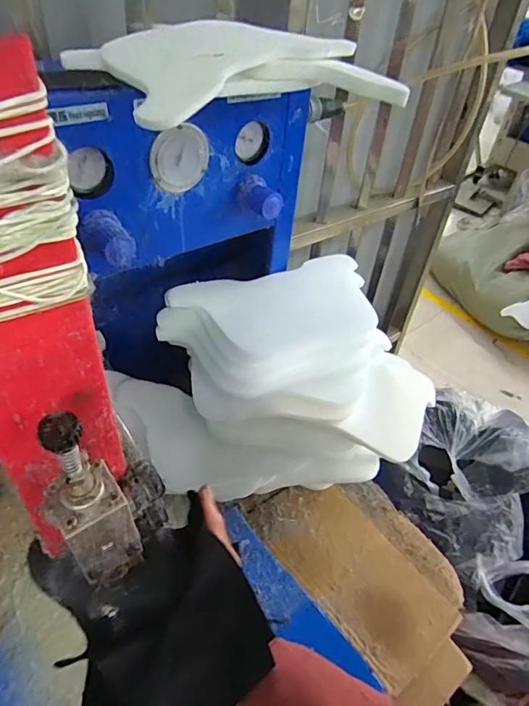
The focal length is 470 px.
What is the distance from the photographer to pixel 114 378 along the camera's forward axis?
22.08 inches

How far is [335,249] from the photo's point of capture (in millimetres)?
934

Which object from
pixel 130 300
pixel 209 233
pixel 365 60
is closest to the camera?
pixel 209 233

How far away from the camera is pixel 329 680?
342mm

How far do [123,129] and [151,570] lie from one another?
339 mm

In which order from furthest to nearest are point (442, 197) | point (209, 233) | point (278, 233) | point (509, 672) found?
point (442, 197)
point (509, 672)
point (278, 233)
point (209, 233)

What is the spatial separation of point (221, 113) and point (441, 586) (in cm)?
56.2

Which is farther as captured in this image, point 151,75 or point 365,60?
point 365,60

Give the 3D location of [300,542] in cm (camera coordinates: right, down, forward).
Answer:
(4.3, 22.8, 56.6)

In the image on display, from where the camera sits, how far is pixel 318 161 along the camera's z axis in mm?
736

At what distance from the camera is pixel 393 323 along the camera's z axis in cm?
116.7

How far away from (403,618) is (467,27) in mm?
836

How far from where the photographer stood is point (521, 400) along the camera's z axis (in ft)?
5.426

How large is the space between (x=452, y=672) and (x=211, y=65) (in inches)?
24.00

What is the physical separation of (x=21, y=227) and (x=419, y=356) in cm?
176.6

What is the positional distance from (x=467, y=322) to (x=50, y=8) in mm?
1808

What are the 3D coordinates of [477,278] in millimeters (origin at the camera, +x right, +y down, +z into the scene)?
(888, -309, 1961)

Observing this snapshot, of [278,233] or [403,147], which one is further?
[403,147]

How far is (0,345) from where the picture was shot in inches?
7.60

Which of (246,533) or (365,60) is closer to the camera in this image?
(246,533)

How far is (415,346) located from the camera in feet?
5.912

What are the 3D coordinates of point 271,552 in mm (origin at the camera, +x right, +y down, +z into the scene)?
(8, 233, 550)

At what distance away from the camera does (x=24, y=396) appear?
214mm
